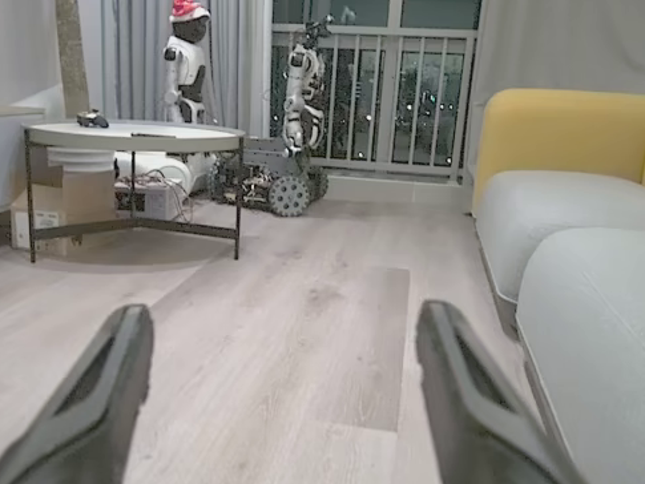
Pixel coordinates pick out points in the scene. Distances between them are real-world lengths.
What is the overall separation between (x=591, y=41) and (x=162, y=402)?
2.893m

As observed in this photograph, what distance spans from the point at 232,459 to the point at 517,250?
3.202 ft

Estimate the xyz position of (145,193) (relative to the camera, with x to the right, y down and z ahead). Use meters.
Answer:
(-0.791, -0.215, 2.935)

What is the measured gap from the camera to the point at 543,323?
1.375 m

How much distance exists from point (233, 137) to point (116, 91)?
1670 mm

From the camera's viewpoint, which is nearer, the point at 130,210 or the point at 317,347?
the point at 317,347

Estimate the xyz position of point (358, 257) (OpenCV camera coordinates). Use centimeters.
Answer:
(13.5, 5.9, 254.6)

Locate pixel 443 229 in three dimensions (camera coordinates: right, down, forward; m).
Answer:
(0.557, -0.057, 3.121)

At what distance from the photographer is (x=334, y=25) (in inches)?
152.91

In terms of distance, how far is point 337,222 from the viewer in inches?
125.41

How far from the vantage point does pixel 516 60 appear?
11.425 feet

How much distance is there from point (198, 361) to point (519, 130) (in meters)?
1.767

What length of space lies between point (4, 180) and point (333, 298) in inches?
47.64

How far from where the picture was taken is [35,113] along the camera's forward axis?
2.410 m

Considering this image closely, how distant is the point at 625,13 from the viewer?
128.35 inches

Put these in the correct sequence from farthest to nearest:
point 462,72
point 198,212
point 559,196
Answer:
point 462,72 > point 198,212 > point 559,196

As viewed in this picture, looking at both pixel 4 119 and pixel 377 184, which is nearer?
pixel 4 119

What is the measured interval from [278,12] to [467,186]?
149.4 cm

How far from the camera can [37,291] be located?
1.943m

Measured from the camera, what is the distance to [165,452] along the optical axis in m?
1.167

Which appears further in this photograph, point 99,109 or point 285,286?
point 99,109

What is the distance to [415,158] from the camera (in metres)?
3.934

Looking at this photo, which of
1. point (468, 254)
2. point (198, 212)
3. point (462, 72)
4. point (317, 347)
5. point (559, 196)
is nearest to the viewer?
point (317, 347)
